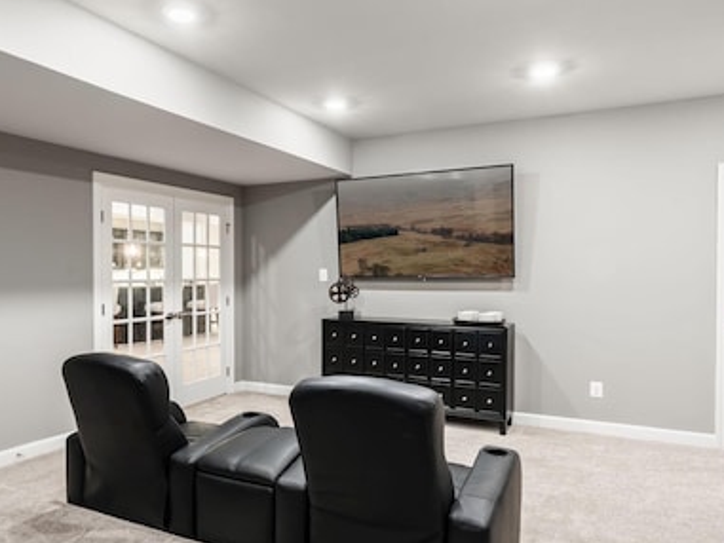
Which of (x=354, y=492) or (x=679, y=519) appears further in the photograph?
(x=679, y=519)

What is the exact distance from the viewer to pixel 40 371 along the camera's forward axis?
3.75 m

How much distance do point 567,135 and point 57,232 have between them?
13.2 ft

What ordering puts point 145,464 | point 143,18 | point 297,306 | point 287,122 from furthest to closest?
point 297,306 → point 287,122 → point 143,18 → point 145,464

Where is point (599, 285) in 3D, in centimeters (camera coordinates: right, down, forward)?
(187, 12, 447)

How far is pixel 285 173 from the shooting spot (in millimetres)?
5266

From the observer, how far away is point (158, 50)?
3093mm

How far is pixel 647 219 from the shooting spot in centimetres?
433

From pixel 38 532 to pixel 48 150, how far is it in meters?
2.72

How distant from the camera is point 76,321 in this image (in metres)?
4.02

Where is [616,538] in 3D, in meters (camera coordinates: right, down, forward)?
(1.23, 1.31, 2.74)

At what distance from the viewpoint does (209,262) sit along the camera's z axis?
5542mm

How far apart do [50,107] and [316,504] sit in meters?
2.60

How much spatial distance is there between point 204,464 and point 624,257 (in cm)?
357

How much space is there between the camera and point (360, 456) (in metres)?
1.77

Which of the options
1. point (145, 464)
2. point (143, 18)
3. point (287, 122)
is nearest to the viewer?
point (145, 464)

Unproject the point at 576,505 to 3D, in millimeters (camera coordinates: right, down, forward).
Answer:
(1180, 1304, 3092)

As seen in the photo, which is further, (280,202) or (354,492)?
(280,202)

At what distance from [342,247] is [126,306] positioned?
207 centimetres

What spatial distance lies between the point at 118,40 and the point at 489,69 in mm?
2228

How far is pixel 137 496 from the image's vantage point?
237 centimetres

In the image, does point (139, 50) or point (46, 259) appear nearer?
point (139, 50)

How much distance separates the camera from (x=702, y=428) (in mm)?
4179
